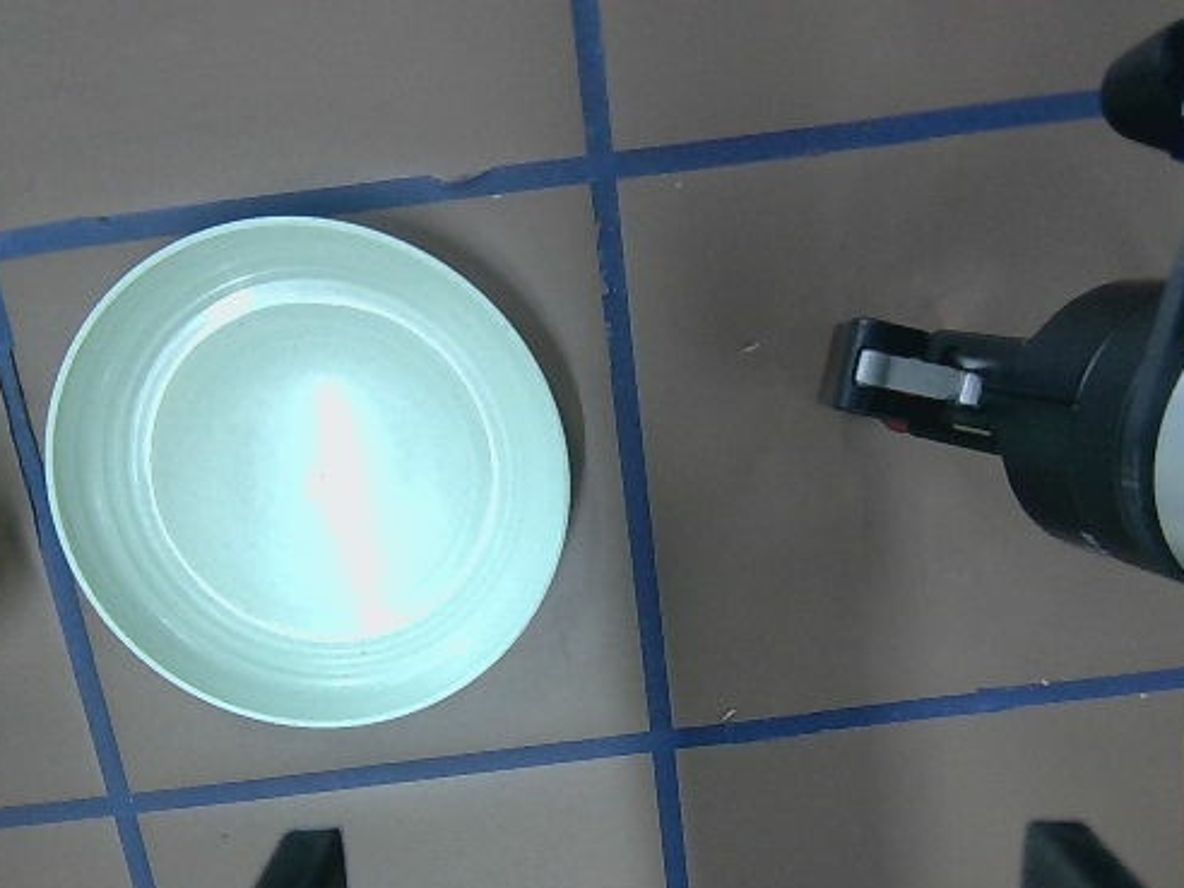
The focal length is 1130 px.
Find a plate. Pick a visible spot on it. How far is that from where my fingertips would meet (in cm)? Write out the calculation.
Where the fingertips would meet: pixel (681, 847), depth: about 15.9 cm
Plate: pixel (311, 482), depth: about 44.7 cm
Forward = object depth - fingertip depth = 44.7 - 15.9 = 28.8 cm
Right of the fingertips: about -12.6 cm
Down from the fingertips: about -7.5 cm
Distance = sqrt(forward^2 + right^2 + down^2) = sqrt(28.8^2 + (-12.6)^2 + (-7.5)^2) = 32.3 cm
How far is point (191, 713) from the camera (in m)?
0.48
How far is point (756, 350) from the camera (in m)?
0.44
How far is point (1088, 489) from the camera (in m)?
0.27
